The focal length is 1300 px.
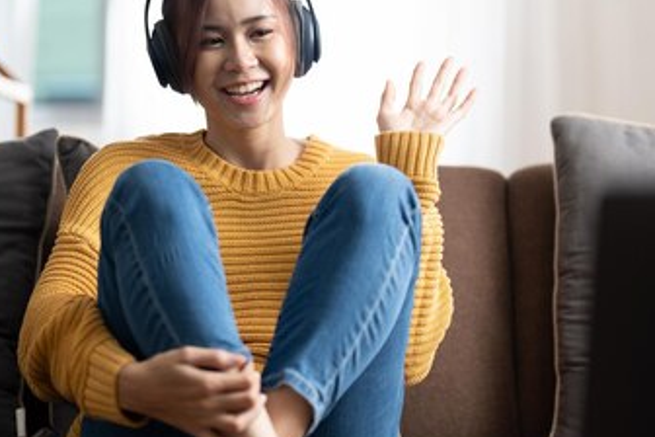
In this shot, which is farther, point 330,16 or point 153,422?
point 330,16

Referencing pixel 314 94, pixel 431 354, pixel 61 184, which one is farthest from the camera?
pixel 314 94

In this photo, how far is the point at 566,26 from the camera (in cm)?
382

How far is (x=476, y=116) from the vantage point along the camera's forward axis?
380cm

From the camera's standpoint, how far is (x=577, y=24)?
3.82 meters

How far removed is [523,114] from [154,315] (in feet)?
8.91

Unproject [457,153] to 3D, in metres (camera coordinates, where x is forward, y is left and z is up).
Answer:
(3.81, -0.38, 0.19)

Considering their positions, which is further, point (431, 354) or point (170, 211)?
point (431, 354)

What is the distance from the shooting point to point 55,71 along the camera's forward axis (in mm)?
3990

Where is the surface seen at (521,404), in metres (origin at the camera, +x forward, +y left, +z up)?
(1.88, -0.28, -0.27)

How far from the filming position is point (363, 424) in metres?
1.33

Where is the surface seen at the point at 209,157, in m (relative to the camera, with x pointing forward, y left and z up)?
(1.75, 0.16, 0.08)

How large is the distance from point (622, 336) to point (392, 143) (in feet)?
3.87

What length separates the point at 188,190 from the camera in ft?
4.32

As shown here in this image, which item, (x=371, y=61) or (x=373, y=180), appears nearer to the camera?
(x=373, y=180)

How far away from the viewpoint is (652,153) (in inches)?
74.0

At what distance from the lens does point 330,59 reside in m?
3.80

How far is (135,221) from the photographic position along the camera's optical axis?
128 centimetres

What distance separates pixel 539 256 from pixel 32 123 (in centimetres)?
236

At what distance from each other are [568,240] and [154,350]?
80 centimetres

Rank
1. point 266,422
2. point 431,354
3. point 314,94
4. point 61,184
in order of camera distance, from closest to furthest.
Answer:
point 266,422 → point 431,354 → point 61,184 → point 314,94

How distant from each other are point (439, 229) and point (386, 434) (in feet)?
1.15

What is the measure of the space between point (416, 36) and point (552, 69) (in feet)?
1.35
